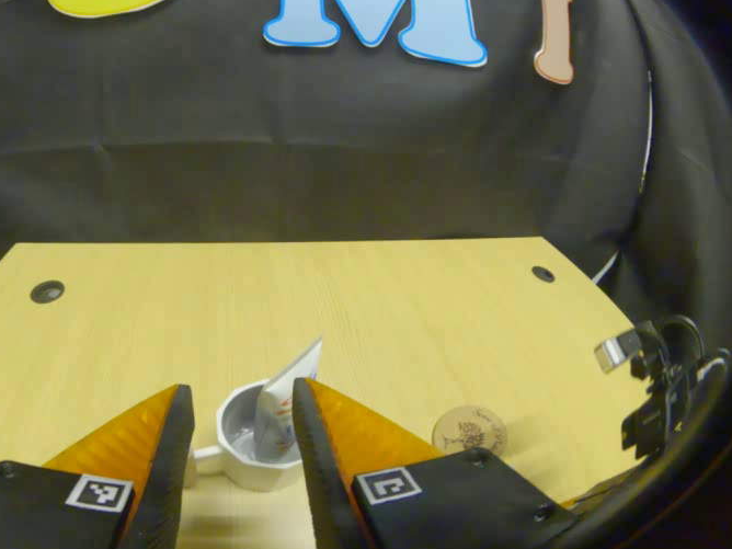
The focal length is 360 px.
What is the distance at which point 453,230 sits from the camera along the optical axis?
77.6cm

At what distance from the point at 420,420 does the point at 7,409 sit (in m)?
0.502

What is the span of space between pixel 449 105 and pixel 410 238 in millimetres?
322

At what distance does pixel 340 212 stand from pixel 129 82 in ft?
1.567

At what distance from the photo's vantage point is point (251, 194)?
599mm

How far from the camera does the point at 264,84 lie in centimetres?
47.9

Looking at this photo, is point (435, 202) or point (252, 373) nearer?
point (252, 373)

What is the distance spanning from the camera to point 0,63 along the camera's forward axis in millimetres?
249

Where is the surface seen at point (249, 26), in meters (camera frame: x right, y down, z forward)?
(-0.143, -0.447, 0.406)

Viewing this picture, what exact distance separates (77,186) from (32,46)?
0.346 metres

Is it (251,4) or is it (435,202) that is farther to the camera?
(435,202)

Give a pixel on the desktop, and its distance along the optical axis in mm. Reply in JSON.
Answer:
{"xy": [191, 320], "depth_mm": 448}

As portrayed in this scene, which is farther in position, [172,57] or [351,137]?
[351,137]

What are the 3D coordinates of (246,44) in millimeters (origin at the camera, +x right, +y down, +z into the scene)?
(-156, -418, 425)

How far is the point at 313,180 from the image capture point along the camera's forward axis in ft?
2.021

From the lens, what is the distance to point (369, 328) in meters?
0.527

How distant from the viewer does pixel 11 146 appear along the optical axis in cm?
36.3

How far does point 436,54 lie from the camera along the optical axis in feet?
1.646
